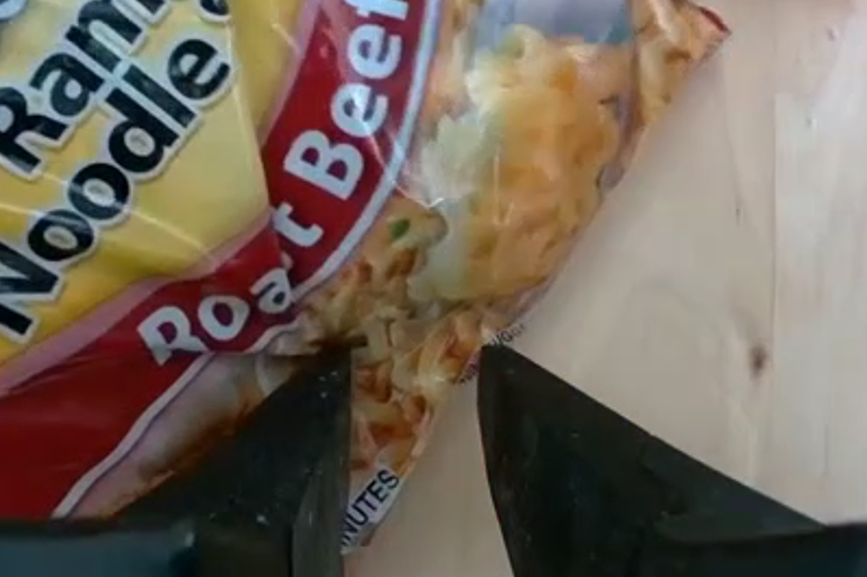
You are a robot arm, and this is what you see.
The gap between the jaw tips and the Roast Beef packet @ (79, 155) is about 2.3 in.
